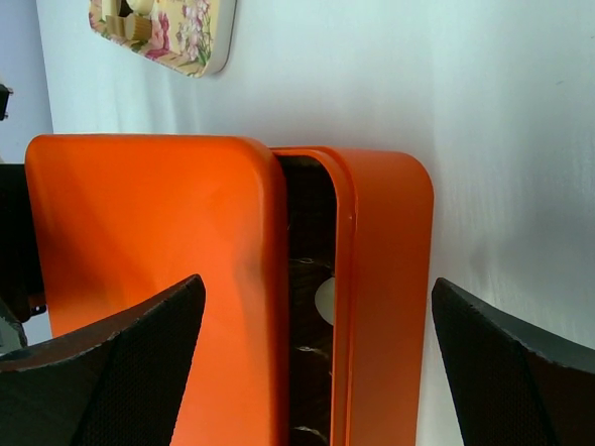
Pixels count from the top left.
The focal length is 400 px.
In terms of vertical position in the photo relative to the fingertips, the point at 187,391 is further down.
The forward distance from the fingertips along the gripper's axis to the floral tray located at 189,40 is 9 inches.
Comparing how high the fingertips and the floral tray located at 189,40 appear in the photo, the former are lower.
